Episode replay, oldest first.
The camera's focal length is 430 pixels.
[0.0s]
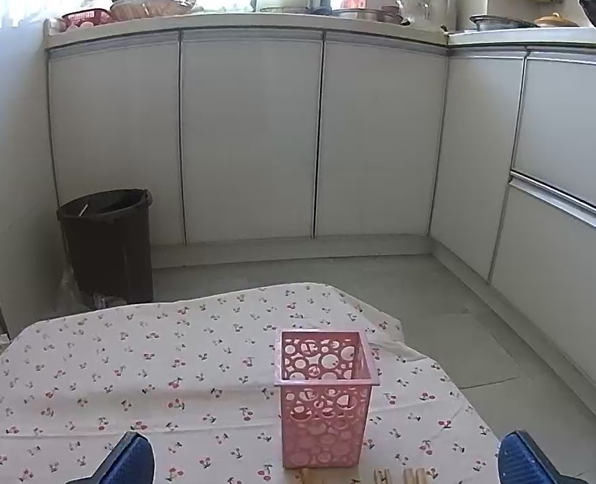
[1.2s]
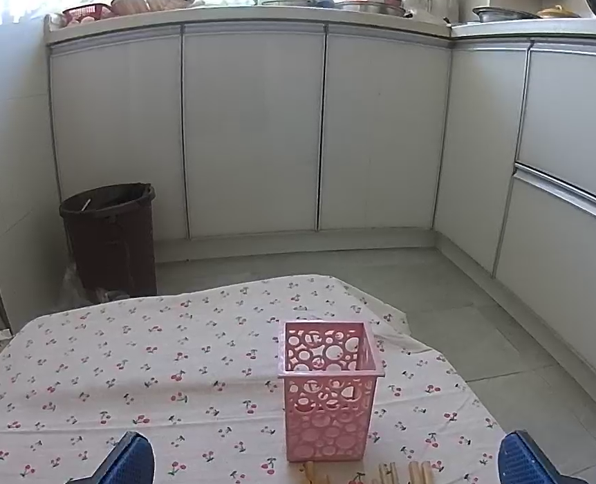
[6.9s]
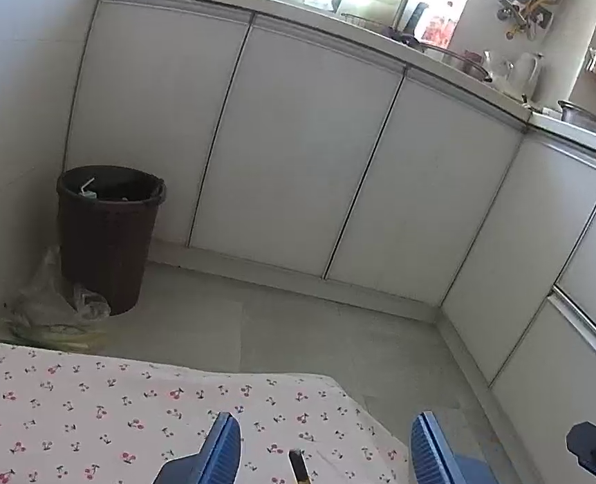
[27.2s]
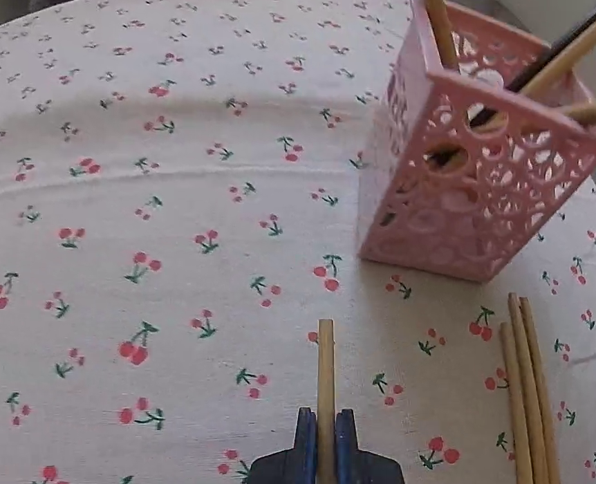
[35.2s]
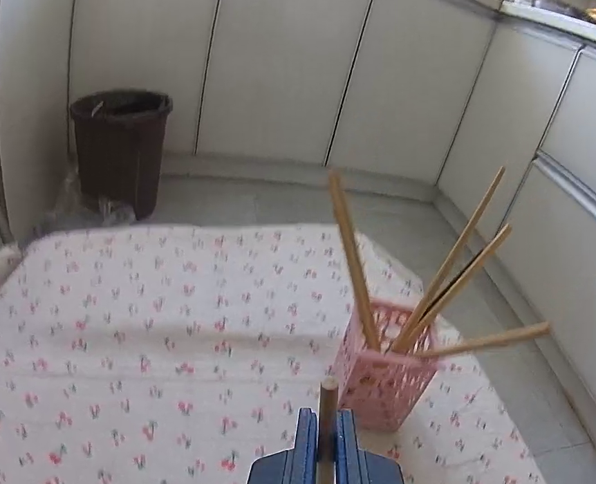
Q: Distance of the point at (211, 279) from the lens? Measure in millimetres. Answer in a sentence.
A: The range from the camera to the point at (211, 279) is 504 millimetres.
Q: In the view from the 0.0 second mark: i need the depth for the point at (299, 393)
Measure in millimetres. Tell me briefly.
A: The depth of the point at (299, 393) is 302 millimetres.
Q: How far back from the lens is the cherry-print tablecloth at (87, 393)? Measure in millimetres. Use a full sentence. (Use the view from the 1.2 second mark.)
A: The distance from the camera to the cherry-print tablecloth at (87, 393) comes out to 400 millimetres.
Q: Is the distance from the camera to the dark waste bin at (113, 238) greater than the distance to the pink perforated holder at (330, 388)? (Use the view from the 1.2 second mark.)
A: yes
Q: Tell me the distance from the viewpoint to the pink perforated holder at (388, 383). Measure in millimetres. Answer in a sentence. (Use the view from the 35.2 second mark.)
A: The pink perforated holder at (388, 383) lies at roughly 334 millimetres from the camera.
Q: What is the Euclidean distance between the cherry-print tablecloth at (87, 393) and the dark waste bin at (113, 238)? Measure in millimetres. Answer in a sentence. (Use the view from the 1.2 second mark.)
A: Taking depth into account, the cherry-print tablecloth at (87, 393) and the dark waste bin at (113, 238) are 630 millimetres apart.
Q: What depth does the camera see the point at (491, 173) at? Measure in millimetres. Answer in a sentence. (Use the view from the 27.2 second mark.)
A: The distance between the lens and the point at (491, 173) is 138 millimetres.
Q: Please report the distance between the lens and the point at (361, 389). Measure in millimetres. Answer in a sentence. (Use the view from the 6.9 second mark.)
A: Looking through the camera, the point at (361, 389) is about 978 millimetres away.
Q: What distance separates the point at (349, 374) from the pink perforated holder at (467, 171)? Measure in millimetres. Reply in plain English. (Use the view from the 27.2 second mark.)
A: Straight-line distance, the point at (349, 374) to the pink perforated holder at (467, 171): 90 millimetres.
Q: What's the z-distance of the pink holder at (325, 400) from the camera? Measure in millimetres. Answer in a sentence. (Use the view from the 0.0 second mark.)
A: The pink holder at (325, 400) appears at a camera distance of 305 millimetres.
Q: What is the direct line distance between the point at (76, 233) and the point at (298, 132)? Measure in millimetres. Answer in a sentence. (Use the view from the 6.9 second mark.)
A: The vector from the point at (76, 233) to the point at (298, 132) has a length of 584 millimetres.
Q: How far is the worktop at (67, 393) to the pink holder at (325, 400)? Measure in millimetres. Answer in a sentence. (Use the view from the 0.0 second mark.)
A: From the worktop at (67, 393) to the pink holder at (325, 400) it is 302 millimetres.
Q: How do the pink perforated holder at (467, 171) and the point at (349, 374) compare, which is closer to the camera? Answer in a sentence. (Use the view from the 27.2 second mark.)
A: Between the pink perforated holder at (467, 171) and the point at (349, 374), the one more in the foreground is the pink perforated holder at (467, 171).
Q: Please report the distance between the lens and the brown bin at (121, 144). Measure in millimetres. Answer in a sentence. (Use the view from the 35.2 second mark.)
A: Seen from the camera, the brown bin at (121, 144) lies at a depth of 904 millimetres.
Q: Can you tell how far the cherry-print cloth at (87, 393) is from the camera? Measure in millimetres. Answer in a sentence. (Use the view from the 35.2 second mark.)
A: The cherry-print cloth at (87, 393) has a depth from the camera of 345 millimetres.
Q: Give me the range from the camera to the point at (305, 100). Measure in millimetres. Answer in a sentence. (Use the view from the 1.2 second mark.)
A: In camera coordinates, the point at (305, 100) has a depth of 1209 millimetres.
